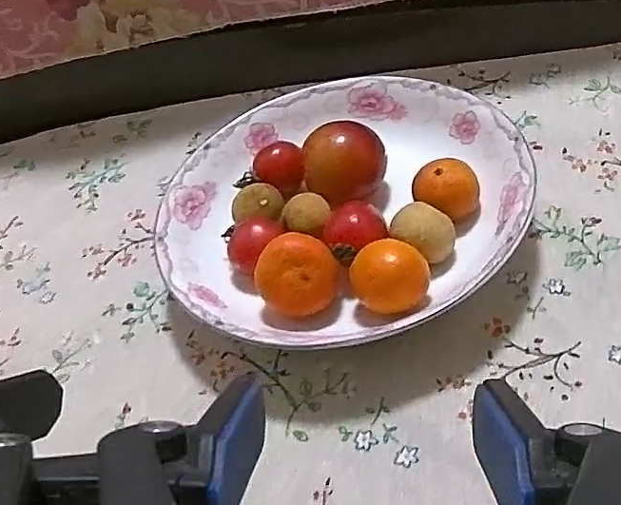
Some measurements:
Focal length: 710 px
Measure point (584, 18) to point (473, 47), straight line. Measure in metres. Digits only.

0.071

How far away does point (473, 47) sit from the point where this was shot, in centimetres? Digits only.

40.7

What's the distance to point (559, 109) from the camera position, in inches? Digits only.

14.5

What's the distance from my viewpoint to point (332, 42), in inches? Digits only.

16.3

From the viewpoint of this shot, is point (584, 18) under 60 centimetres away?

yes

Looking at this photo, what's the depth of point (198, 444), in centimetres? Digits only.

10.2

